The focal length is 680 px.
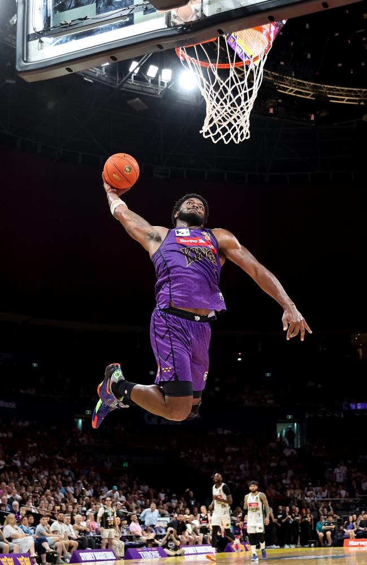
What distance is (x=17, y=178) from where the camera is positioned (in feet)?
80.7

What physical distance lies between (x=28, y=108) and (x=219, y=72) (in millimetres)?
6965

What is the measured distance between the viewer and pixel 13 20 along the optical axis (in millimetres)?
18875

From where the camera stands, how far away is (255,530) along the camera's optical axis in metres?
14.9

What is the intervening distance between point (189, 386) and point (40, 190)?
2092cm

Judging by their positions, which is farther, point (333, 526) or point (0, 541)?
point (333, 526)

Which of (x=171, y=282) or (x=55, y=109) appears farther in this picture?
(x=55, y=109)

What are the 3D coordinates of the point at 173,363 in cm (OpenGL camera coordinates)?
(-8, -64, -535)

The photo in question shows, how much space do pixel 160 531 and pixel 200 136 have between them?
15.5 meters

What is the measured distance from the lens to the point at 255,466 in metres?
28.7

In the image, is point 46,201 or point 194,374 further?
point 46,201

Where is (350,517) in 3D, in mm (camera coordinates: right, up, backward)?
(5528, -7747, -22484)

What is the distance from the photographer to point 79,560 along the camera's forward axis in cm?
1411

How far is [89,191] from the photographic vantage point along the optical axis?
85.8 feet

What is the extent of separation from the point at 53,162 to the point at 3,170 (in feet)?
6.53

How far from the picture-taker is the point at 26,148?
83.2ft

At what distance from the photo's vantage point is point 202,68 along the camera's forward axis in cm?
2445

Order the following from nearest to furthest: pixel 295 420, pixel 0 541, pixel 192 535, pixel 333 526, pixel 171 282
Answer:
pixel 171 282, pixel 0 541, pixel 192 535, pixel 333 526, pixel 295 420

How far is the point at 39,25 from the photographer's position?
6.50 metres

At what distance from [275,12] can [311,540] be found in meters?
20.8

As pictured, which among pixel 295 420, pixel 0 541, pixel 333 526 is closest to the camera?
pixel 0 541

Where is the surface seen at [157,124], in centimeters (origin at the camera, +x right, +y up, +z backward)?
(-101, 612, -2630)

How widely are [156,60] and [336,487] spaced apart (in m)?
18.2
